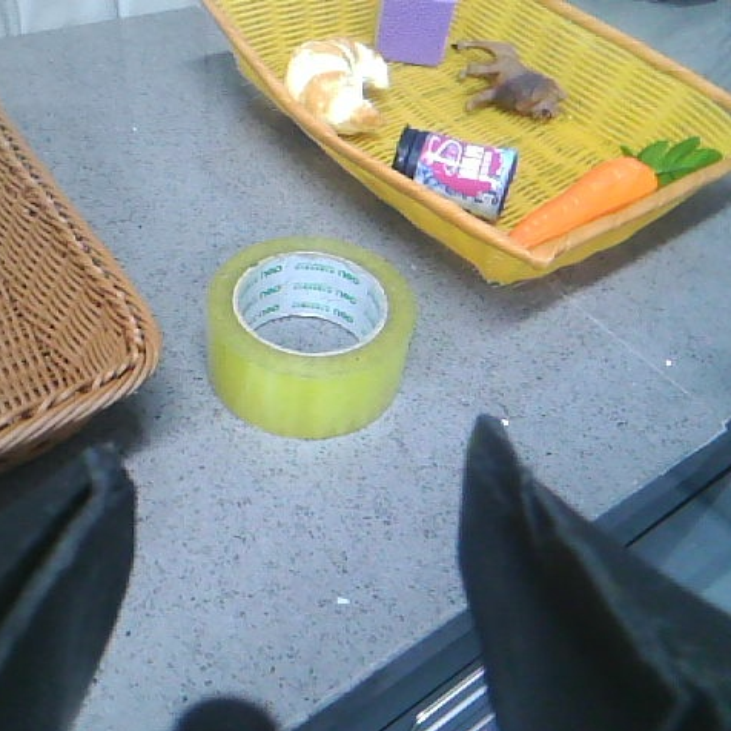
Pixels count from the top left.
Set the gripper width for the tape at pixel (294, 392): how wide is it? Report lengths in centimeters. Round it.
approximately 10 centimeters

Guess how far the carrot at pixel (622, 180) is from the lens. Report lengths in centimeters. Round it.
approximately 50 centimeters

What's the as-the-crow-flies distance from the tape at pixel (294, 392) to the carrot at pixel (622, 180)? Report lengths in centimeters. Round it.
approximately 29 centimeters

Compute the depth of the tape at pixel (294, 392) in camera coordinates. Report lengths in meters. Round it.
approximately 0.37 meters

